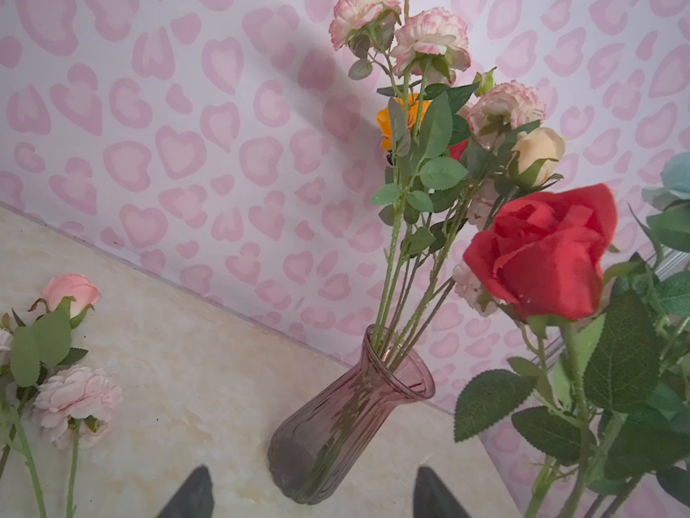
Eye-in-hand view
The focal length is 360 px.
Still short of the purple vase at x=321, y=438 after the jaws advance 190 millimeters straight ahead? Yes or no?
Yes.
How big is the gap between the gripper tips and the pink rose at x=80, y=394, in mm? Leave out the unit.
331
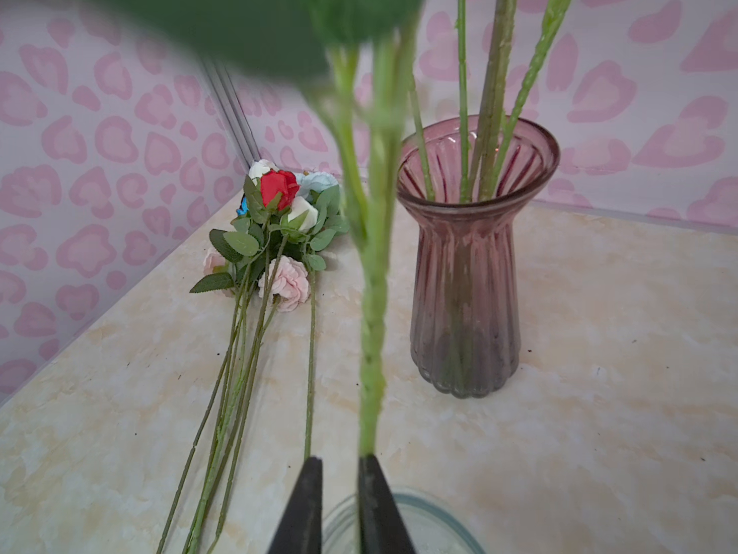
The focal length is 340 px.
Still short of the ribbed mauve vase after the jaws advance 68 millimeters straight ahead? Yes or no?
Yes.
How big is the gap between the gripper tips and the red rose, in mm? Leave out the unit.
413
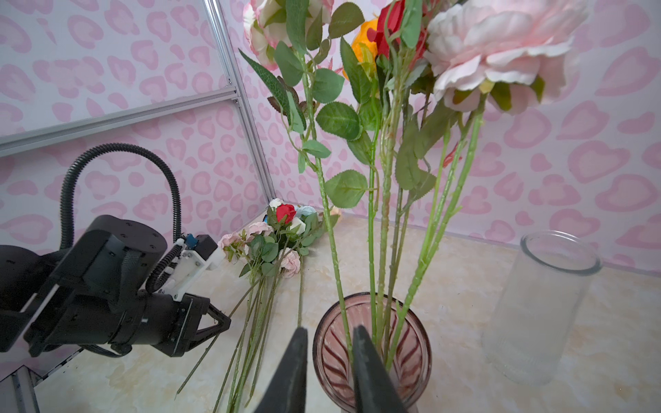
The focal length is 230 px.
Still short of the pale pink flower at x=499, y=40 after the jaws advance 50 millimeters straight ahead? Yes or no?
Yes.
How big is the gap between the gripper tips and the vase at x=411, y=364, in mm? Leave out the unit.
142
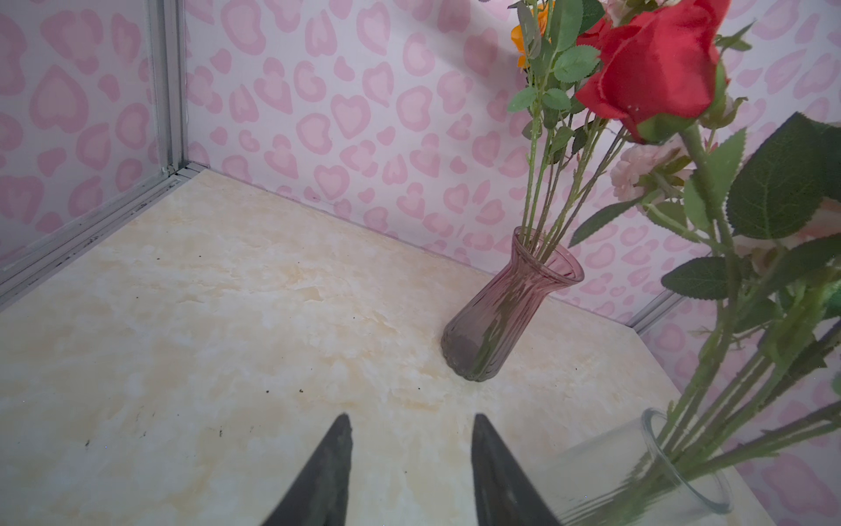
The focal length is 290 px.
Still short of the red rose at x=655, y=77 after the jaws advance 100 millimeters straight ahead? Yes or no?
No.
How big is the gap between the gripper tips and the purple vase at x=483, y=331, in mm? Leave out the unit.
344
